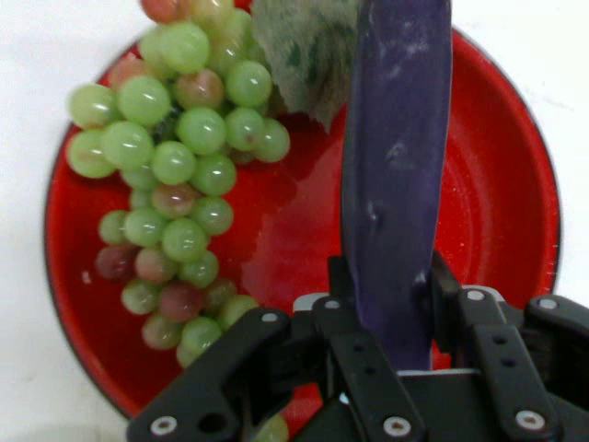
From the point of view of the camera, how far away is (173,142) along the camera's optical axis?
9.01 inches

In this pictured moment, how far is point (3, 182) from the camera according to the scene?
32.5cm

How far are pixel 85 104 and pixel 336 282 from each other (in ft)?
0.436

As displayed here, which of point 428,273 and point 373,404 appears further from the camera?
point 428,273

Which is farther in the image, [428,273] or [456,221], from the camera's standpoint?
[456,221]

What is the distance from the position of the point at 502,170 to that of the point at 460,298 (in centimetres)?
14.5

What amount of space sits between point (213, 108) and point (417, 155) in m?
0.099

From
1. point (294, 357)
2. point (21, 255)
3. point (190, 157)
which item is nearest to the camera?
point (294, 357)

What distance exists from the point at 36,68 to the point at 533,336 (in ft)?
1.057

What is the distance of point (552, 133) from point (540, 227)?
75 millimetres

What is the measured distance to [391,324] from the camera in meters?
0.179

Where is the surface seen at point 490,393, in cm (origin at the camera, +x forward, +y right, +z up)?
(10.5, 3.6, -3.2)

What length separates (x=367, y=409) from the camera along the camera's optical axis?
99 mm

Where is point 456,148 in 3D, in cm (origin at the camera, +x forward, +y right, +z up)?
(28.8, 8.3, 3.7)

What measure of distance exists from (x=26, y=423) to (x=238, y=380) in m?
0.214

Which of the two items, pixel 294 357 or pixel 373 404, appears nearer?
pixel 373 404

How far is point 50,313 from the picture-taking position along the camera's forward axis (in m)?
0.302

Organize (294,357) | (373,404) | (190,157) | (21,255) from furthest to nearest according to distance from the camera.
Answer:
(21,255)
(190,157)
(294,357)
(373,404)

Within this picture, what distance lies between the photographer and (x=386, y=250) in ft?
0.574

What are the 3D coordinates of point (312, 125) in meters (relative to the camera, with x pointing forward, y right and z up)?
(0.287, 0.009, 0.049)

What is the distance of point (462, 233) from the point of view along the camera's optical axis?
0.944 feet

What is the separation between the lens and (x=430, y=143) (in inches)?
6.69

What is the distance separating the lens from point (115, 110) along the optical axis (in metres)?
0.235
